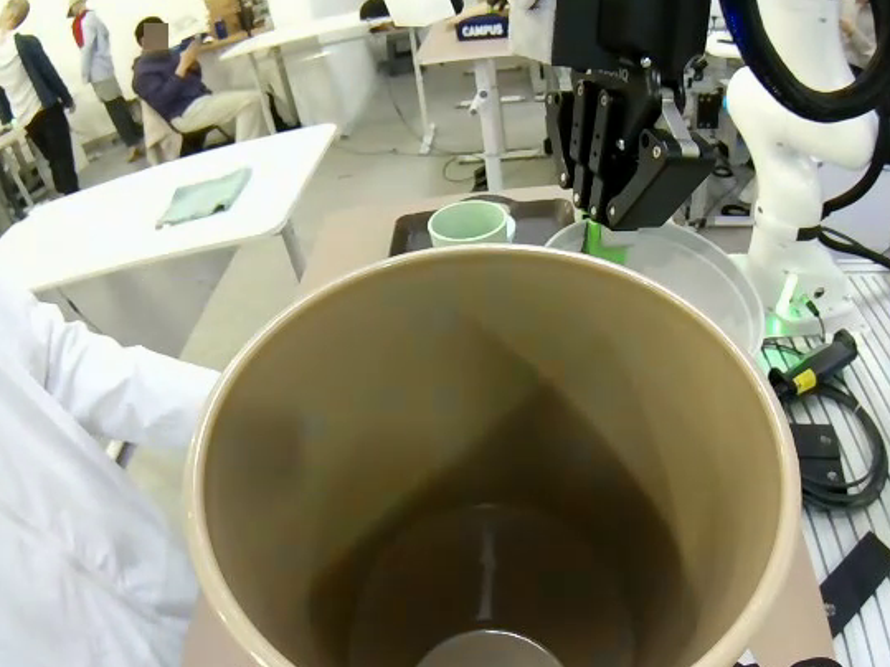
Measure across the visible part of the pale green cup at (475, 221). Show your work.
Actual span: about 8.8 cm
Opposite edges: (428, 226), (508, 219)
Apparent span = sqrt((508 - 428)^2 + (226 - 219)^2) = 80 px
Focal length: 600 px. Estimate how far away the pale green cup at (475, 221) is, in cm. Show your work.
Depth = focal length * actual span / apparent span = 600 * 8.8 / 80 = 66.0 cm
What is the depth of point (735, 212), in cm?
287.2
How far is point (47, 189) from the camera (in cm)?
438.1
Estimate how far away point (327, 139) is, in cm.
143.6
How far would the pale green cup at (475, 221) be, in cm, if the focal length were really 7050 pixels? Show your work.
Depth = focal length * actual span / apparent span = 7050 * 8.8 / 80 = 775.5 cm
